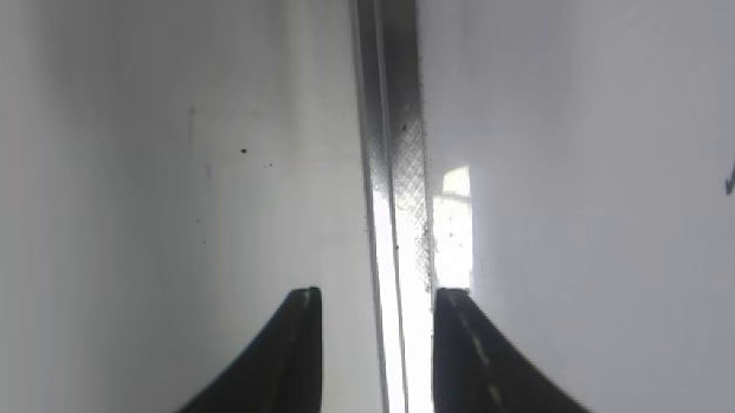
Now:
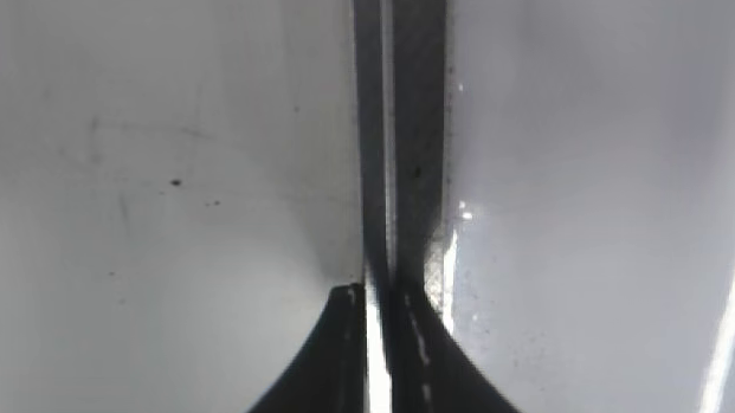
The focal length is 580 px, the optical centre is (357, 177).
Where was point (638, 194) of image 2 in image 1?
[544, 143]
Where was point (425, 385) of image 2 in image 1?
on the gripper
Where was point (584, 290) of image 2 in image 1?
[516, 214]
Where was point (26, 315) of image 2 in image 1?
[138, 241]
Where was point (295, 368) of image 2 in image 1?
on the gripper
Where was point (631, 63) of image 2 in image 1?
[527, 56]
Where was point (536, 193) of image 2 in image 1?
[477, 144]
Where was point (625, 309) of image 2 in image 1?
[546, 228]
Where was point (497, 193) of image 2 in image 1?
[451, 144]
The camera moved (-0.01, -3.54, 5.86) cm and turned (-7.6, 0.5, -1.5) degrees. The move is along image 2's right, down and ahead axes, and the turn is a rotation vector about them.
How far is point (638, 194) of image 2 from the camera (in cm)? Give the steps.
Same point in image 1: (544, 143)
Lens distortion: small
Corrected for the turn = (544, 143) rotated by (7.6, -0.5, 1.5) degrees = (543, 70)
Disparity in y = 70 - 194 = -124 px
Pixels from centre = 70 - 177 = -107 px
Depth = (focal length * move down - pixels from centre * move ahead) / disparity = (580 * (-3.54) - (-107) * 5.86) / (-124) = (-2053.2 - (-627.02)) / (-124) = -1426.18 / (-124) = 11.5 cm
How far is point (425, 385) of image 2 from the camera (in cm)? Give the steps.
Same point in image 1: it moves with the camera, so can't triangulate
Estimated depth ≈ 8.2 cm
